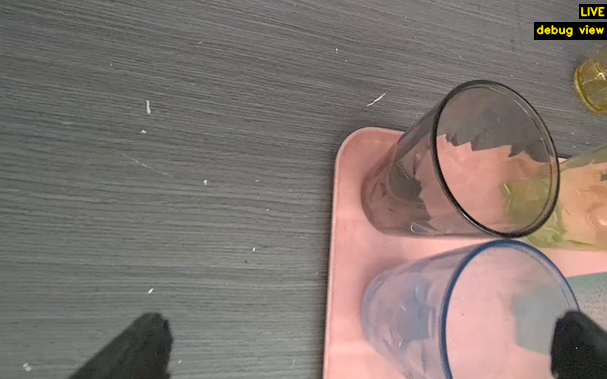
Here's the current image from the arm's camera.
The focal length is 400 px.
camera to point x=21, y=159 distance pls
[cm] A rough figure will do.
About 29 cm.

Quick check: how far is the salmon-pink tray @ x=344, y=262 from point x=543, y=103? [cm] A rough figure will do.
Around 28 cm.

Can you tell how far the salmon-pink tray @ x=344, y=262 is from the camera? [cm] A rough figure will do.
It's about 32 cm away.

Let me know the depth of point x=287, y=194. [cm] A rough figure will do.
The depth is 32 cm.

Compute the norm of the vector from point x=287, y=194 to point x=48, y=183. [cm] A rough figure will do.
Estimated: 16 cm.

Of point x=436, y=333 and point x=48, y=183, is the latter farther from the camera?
yes

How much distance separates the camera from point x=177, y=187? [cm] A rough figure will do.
Maybe 31 cm.

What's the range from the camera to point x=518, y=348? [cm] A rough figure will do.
Estimated at 24 cm.

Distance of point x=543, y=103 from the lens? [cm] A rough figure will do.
Roughly 41 cm.

